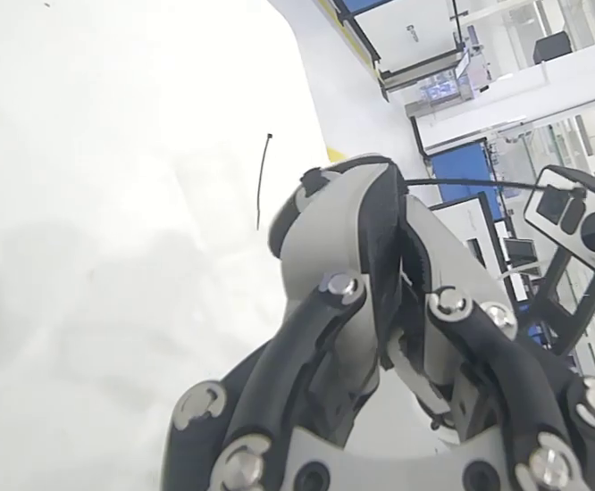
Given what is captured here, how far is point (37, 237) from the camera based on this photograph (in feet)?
0.837

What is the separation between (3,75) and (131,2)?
13.5 centimetres

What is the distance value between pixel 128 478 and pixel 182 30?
1.132ft

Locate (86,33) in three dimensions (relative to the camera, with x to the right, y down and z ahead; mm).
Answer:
(-139, -150, 297)

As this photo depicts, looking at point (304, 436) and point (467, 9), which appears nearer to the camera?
point (304, 436)

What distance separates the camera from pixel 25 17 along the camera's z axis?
263 mm

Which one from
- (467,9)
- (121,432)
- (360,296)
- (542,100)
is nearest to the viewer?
(360,296)

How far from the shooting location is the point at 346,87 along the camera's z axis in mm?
2215

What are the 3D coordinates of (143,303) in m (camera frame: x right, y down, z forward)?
(-0.093, 0.033, 0.304)

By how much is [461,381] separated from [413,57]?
328.5 centimetres

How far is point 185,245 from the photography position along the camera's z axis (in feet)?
1.128

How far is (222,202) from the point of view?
1.281 feet

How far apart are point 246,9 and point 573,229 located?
0.468m

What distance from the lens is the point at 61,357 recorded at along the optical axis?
0.842 feet

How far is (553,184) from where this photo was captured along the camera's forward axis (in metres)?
0.179

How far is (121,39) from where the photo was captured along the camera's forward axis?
0.320 m

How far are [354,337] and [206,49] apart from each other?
0.396 meters

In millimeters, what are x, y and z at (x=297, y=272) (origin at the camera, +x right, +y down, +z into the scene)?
(2, 6, 105)

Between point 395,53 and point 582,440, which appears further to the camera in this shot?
point 395,53

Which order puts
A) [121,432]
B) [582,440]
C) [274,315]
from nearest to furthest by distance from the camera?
[582,440], [121,432], [274,315]

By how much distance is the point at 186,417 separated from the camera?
0.082m
